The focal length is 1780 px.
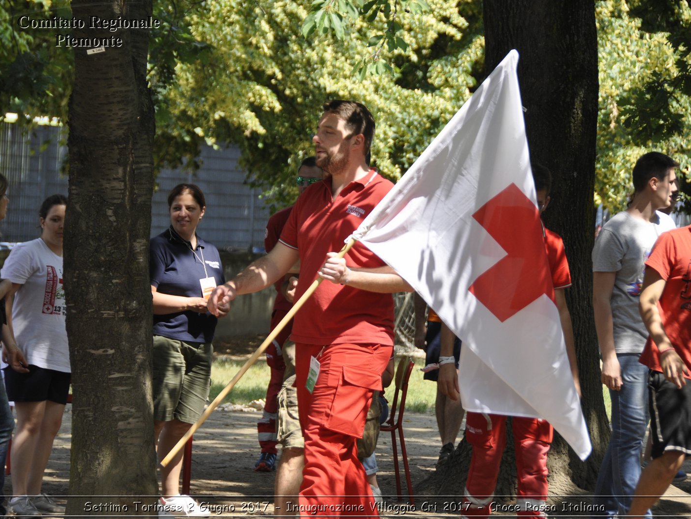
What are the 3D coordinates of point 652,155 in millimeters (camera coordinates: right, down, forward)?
(1965, -661, 11399)

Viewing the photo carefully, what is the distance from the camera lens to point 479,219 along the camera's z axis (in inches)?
366

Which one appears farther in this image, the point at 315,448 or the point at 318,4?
the point at 318,4

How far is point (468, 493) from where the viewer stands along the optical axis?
1013 cm

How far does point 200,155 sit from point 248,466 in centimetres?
2454

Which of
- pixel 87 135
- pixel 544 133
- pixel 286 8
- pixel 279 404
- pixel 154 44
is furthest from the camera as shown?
pixel 286 8

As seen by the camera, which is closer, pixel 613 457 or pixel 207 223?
pixel 613 457

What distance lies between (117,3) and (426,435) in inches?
457

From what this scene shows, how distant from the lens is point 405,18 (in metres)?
30.7

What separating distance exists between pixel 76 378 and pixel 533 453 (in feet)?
9.06

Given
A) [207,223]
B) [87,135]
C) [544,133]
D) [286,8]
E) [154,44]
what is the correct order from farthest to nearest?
1. [207,223]
2. [286,8]
3. [154,44]
4. [544,133]
5. [87,135]

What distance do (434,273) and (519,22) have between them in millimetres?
3747

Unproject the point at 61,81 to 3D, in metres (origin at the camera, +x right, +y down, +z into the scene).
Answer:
(-3.48, -2.18, 21.83)

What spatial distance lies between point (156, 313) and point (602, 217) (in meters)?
29.3

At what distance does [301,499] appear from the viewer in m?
8.48

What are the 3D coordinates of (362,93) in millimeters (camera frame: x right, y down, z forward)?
(289, -2898, 31063)

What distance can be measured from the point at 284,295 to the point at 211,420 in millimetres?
7293

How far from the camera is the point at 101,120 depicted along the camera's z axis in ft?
27.4

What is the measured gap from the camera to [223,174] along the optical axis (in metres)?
40.3

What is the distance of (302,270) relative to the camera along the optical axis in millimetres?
9594

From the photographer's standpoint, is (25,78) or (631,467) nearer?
(631,467)

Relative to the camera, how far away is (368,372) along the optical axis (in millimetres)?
8977

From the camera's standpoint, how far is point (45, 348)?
11578 mm
